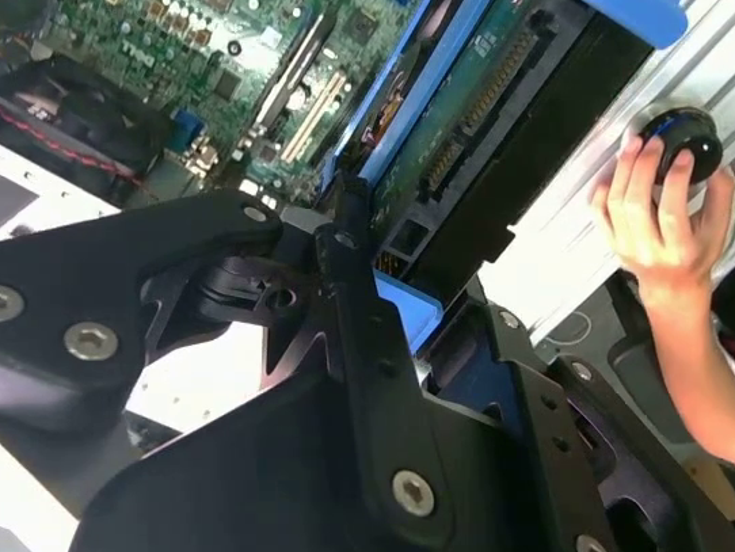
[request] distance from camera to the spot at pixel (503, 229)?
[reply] 12.0 centimetres from the camera.
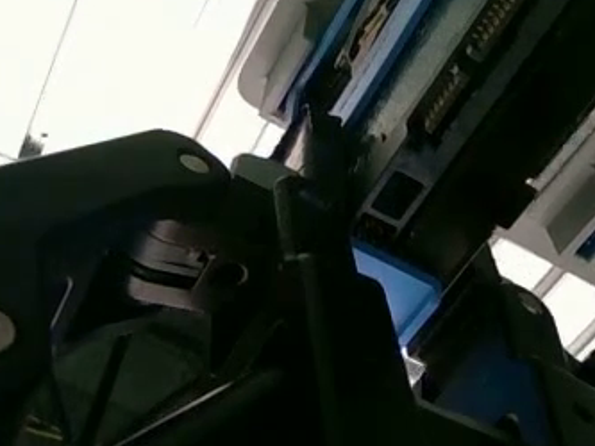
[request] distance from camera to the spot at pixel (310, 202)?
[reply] 11.5 centimetres from the camera.
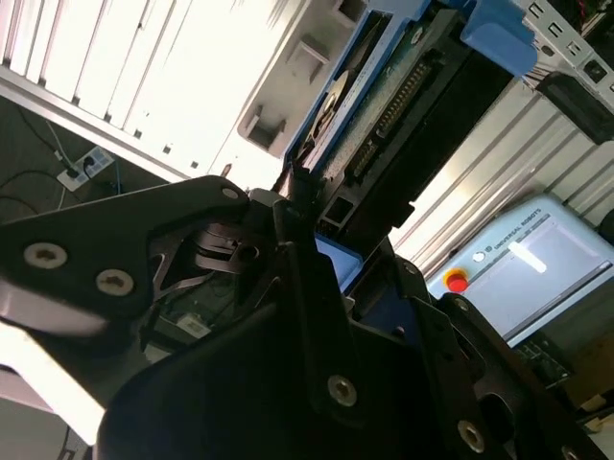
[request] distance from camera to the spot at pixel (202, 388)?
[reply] 6.2 centimetres from the camera.
